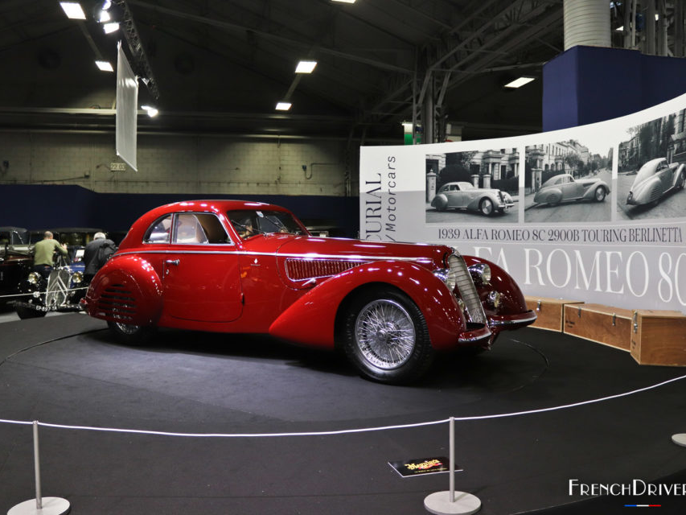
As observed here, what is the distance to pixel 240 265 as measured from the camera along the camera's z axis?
4.95m

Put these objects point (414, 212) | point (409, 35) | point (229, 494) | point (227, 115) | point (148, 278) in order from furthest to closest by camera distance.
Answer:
1. point (227, 115)
2. point (409, 35)
3. point (414, 212)
4. point (148, 278)
5. point (229, 494)

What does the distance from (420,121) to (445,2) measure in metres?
3.58

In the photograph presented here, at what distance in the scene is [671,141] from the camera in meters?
5.30

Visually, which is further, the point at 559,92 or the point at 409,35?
the point at 409,35

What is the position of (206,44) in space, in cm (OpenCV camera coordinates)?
(-459, -714, 1847)

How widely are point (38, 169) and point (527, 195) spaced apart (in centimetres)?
1755

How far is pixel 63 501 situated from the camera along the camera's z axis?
2.23 meters

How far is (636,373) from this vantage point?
446cm

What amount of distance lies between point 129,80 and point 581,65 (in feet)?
26.7

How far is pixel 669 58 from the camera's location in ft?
23.7

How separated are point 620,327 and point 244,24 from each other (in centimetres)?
1203

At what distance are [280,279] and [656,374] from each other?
3219 mm

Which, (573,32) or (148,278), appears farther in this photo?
(573,32)

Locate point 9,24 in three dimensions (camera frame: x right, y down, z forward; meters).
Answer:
(-9.77, -6.82, 16.22)

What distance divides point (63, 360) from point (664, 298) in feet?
18.6

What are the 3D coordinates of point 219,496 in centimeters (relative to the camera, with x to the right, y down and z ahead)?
(-52, 100, 230)

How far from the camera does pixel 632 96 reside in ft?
23.0

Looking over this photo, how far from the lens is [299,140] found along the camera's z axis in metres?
20.2

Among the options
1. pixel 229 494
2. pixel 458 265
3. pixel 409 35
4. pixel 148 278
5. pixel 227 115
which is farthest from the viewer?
pixel 227 115

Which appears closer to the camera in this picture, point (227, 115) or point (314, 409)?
point (314, 409)

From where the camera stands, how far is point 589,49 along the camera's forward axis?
690 cm

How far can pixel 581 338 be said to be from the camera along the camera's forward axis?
5.97 meters
